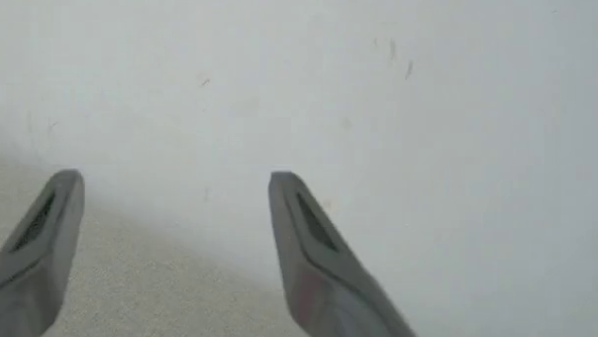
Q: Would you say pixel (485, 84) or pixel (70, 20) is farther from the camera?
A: pixel (70, 20)
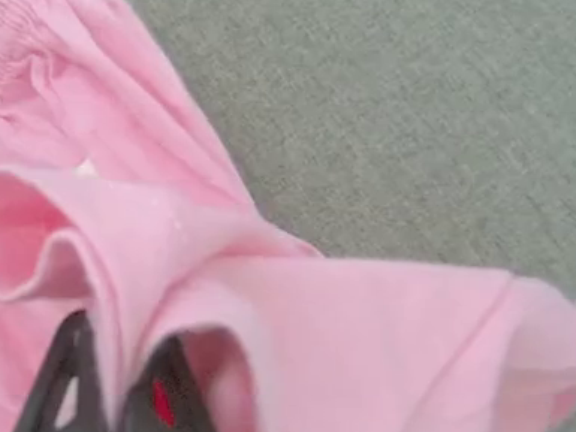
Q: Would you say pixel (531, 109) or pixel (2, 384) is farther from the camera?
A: pixel (531, 109)
